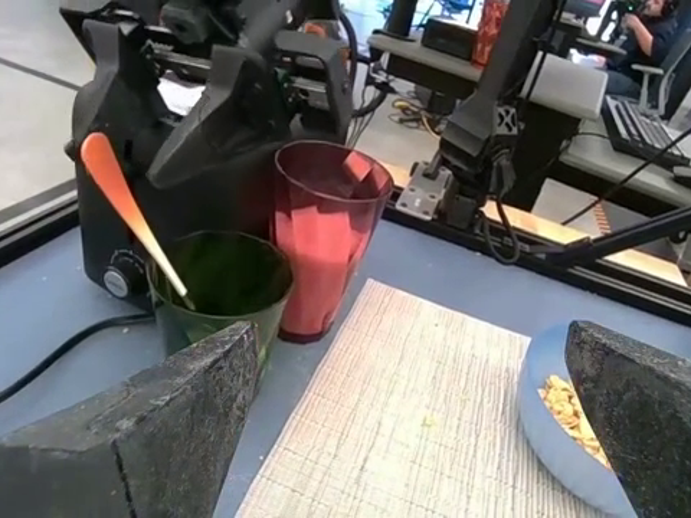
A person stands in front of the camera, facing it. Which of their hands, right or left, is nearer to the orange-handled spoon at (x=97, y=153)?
right

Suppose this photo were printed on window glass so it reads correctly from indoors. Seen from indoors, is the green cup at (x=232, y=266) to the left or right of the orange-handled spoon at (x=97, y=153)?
right

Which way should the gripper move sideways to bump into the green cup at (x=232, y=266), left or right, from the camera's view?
left

